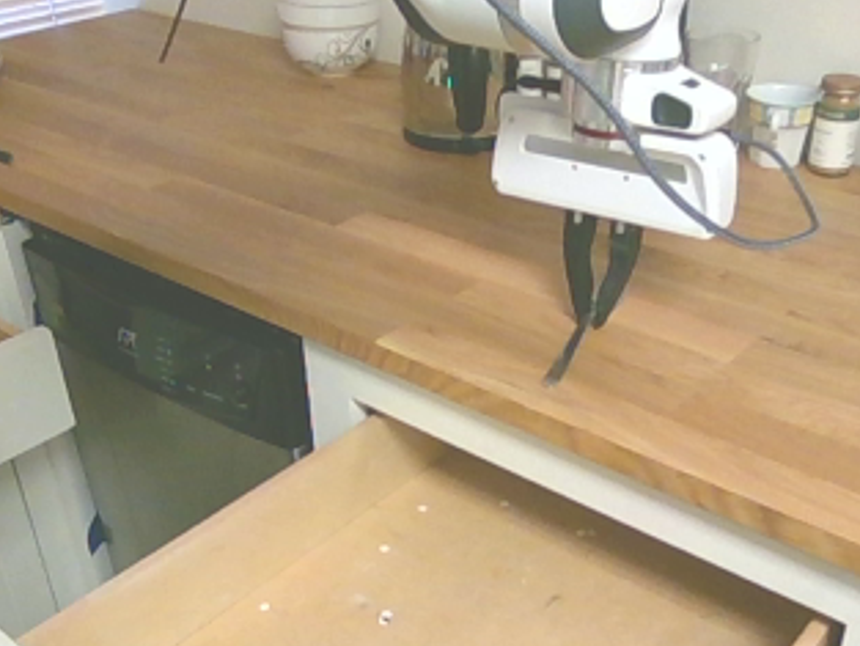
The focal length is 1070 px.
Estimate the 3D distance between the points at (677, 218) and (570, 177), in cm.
9.4
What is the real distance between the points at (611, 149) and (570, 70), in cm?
6.9
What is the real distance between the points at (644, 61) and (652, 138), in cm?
5.4
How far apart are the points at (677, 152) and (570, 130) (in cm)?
9.0
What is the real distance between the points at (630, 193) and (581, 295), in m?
0.102
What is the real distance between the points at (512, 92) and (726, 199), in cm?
19.7
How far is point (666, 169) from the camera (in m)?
0.797
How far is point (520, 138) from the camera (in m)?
0.856
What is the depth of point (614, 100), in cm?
77.3
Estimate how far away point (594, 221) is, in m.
0.865
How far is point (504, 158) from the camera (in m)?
0.871
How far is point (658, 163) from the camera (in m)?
0.799
